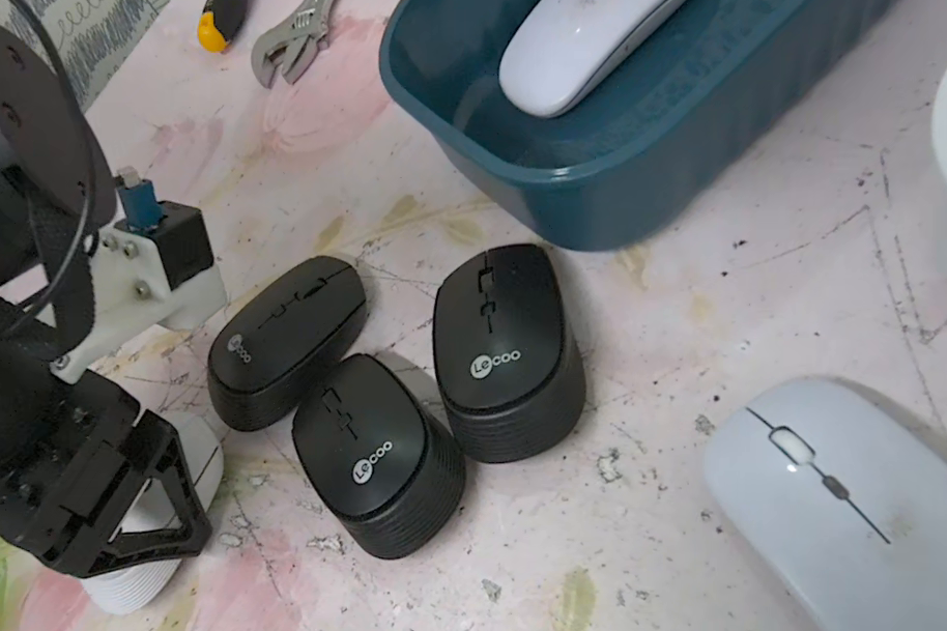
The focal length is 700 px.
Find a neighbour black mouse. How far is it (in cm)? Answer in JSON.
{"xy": [297, 323], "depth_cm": 34.2}
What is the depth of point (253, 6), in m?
0.524
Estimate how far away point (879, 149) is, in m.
0.270
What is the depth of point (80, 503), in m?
0.265
